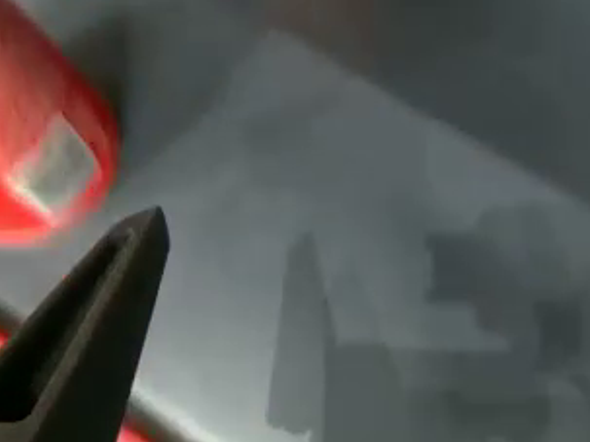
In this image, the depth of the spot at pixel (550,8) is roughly 26.5 centimeters.
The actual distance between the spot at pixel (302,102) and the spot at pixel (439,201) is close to 6.8 centimeters.
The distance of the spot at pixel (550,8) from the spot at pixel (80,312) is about 24.1 centimeters.
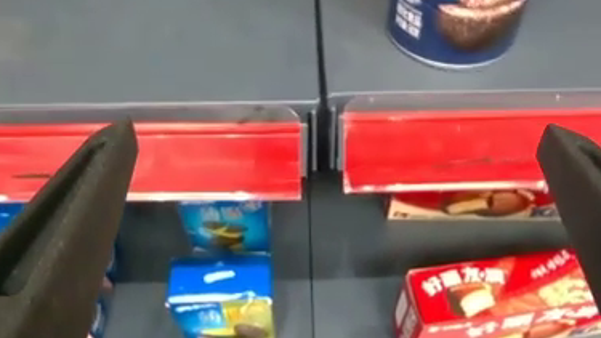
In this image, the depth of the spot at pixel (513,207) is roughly 66.6 centimeters.
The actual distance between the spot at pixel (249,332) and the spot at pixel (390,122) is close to 38.0 centimeters.
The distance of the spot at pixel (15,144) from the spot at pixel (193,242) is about 40.2 centimeters.
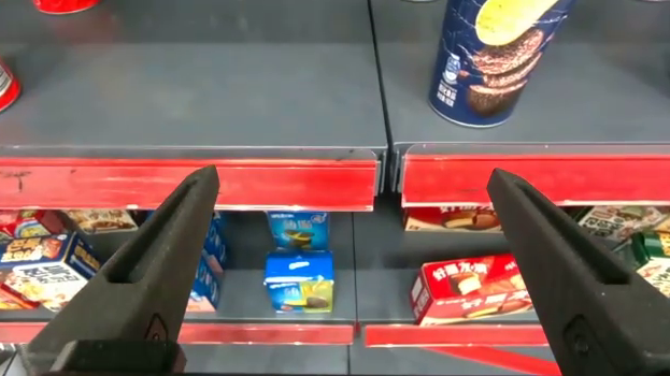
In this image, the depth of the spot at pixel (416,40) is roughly 34.5 centimeters.
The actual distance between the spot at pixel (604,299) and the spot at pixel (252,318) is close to 58.2 centimeters.
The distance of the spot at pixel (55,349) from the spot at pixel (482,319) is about 63.7 centimeters.
